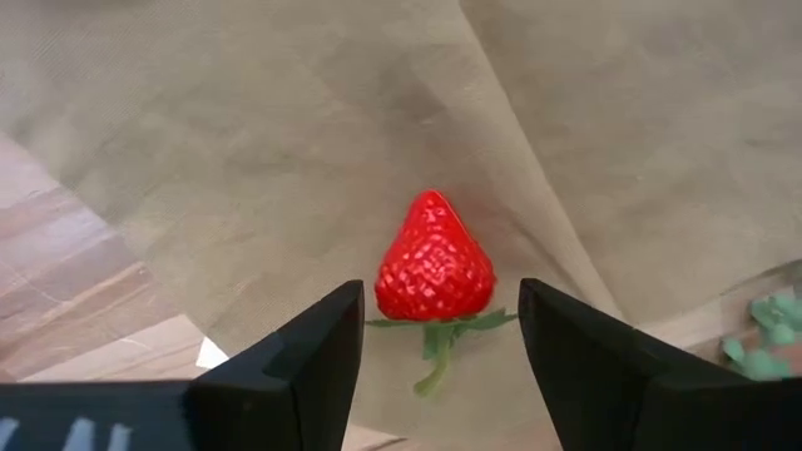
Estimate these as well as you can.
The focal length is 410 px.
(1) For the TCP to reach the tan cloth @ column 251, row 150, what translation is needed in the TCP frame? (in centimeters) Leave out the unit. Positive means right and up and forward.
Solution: -4.9, 3.8, 0.3
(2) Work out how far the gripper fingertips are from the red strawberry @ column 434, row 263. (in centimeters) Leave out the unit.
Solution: 1.6
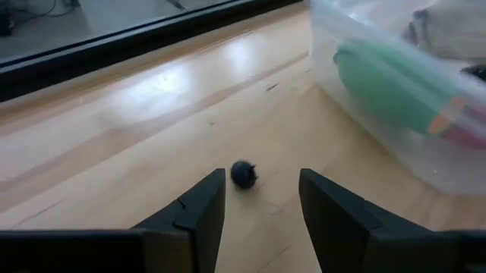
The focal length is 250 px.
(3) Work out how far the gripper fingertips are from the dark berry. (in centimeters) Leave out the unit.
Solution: 3.1
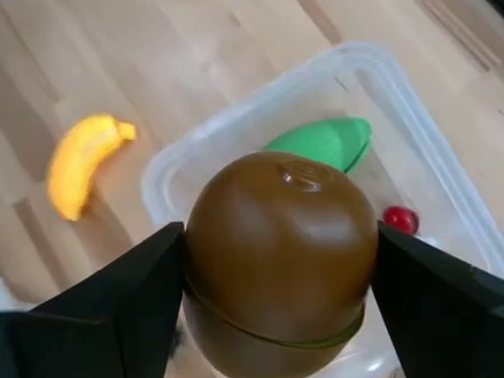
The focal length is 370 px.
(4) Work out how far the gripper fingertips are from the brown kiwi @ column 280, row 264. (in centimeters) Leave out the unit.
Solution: 2.8
